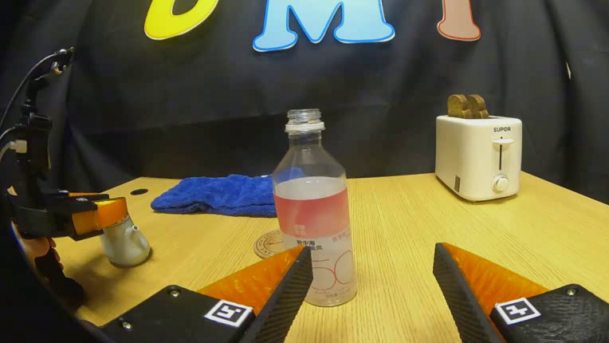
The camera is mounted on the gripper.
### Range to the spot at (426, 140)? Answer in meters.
0.580 m

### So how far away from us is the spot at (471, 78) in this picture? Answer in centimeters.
51.0 cm

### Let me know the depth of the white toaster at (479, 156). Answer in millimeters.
331 mm

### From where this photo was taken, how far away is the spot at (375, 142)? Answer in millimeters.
604 mm

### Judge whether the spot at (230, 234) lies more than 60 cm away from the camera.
no

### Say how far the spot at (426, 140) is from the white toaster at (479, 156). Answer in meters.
0.258 m

